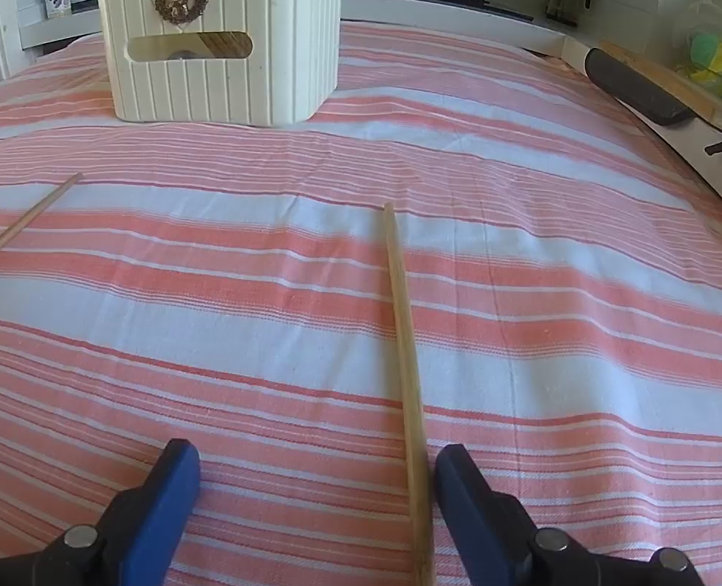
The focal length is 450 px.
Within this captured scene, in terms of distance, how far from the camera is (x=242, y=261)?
17.8 cm

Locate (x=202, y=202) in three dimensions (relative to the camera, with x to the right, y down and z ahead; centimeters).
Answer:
(-7.8, -4.6, 21.0)

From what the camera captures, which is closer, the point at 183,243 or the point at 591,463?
the point at 591,463

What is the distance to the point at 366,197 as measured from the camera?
0.22 m

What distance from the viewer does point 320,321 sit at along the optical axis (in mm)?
158

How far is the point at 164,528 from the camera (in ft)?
0.24

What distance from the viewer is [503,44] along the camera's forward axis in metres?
0.64

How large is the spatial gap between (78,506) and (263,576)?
5.6 centimetres

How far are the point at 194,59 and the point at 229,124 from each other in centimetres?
5.3

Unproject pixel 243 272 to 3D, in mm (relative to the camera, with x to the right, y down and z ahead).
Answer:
(-46, -8, 172)

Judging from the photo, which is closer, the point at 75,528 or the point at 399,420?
the point at 75,528

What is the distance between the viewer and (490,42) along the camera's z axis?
0.63 m

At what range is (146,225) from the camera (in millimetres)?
190

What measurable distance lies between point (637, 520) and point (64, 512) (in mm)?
171

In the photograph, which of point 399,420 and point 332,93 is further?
point 332,93

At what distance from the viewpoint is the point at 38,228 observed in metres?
0.18

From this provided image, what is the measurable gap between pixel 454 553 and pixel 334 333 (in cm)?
8.3

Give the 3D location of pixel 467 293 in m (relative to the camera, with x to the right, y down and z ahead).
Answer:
(0.043, 0.000, 0.177)

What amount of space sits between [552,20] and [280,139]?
113.8cm

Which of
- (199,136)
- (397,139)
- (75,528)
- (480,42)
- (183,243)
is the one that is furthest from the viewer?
(480,42)

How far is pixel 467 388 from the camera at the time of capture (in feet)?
0.47

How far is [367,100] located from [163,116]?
155 mm

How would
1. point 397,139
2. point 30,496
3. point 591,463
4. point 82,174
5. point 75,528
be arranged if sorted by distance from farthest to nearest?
point 397,139 > point 82,174 > point 591,463 > point 30,496 > point 75,528
